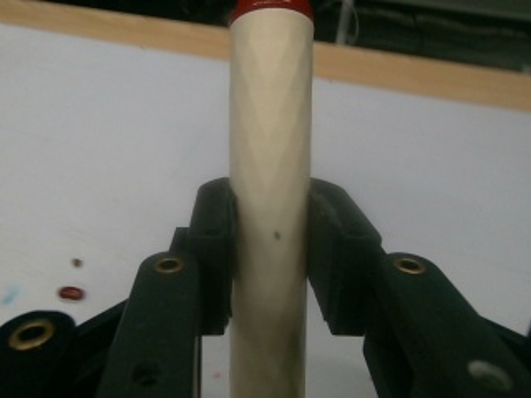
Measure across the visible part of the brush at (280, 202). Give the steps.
True size ~ 1.7 cm
Opposite edges: (238, 202), (306, 203)
Apparent size = sqrt((306 - 238)**2 + (203 - 202)**2) = 68 px
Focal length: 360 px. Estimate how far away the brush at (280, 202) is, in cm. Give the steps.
Distance = focal length * true size / apparent size = 360 * 1.7 / 68 = 9.0 cm
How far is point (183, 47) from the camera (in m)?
0.41
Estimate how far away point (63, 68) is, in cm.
36.5
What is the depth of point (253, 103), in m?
0.09
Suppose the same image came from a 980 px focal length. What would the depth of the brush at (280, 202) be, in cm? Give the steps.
Distance = focal length * true size / apparent size = 980 * 1.7 / 68 = 24.5 cm
